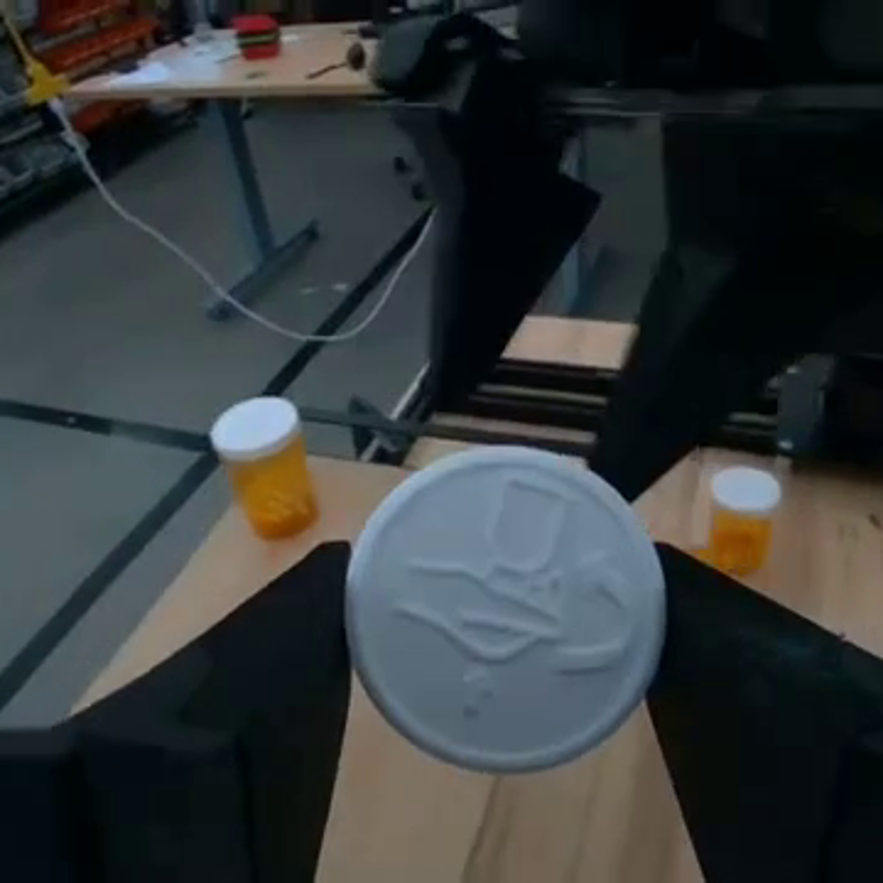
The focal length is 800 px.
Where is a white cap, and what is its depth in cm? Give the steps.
Position in the image: (504, 567)
Opposite edges: (505, 447), (505, 771)
Apparent size = 771 - 447 = 324 px
Physical size ≈ 3.7 cm
Distance from the camera = focal length × physical size / apparent size = 800 × 3.7 / 324 = 9.1 cm
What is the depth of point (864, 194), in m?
0.125
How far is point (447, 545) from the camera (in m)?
0.091
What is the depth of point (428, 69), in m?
0.201
